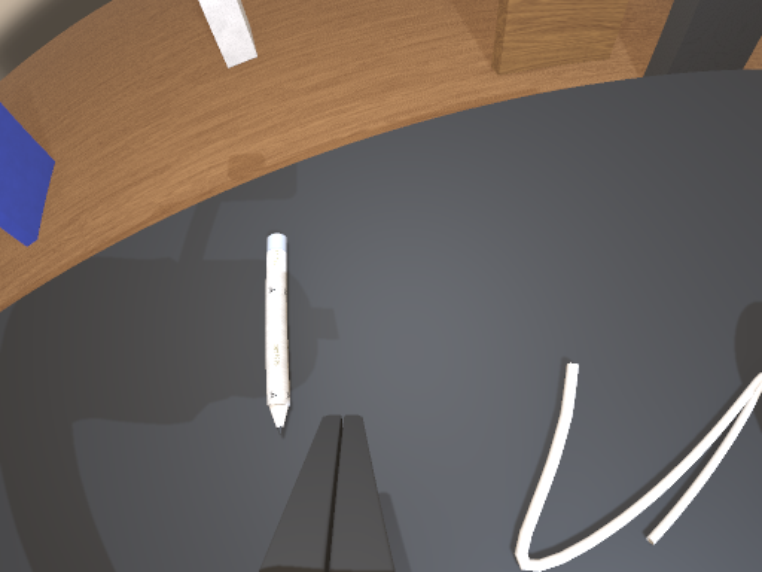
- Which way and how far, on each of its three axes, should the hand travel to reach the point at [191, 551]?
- left: 9.4 cm, then down: 11.9 cm, then forward: 1.7 cm
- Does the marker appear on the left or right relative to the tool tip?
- left
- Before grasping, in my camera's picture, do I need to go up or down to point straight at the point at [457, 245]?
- up
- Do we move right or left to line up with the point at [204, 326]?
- left
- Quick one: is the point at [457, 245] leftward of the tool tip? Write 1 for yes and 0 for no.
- 0
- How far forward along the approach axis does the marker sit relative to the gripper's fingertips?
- 9.2 cm
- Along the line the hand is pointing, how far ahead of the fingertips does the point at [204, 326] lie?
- 10.9 cm
